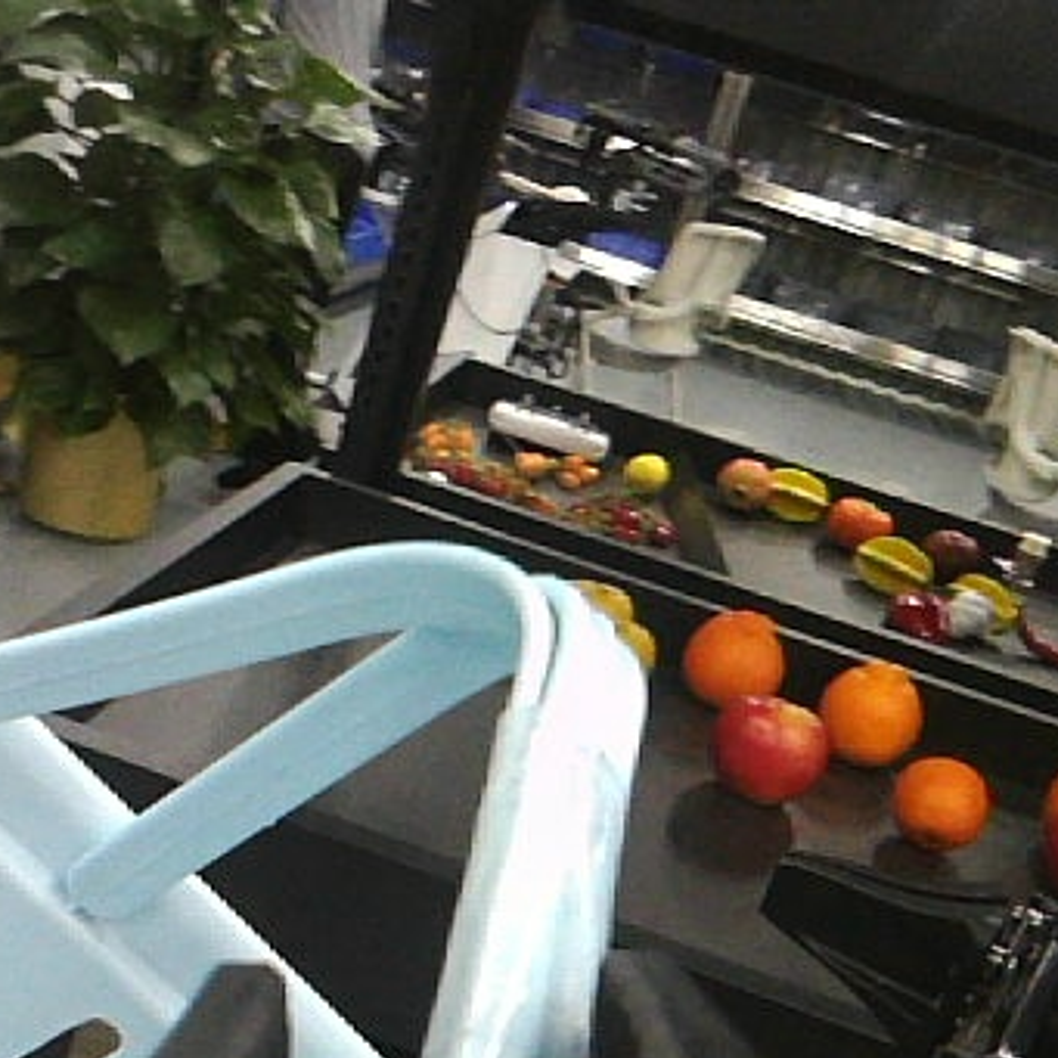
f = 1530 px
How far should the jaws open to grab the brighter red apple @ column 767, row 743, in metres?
Something like 0.090m.
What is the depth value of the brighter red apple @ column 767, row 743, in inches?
48.0in.
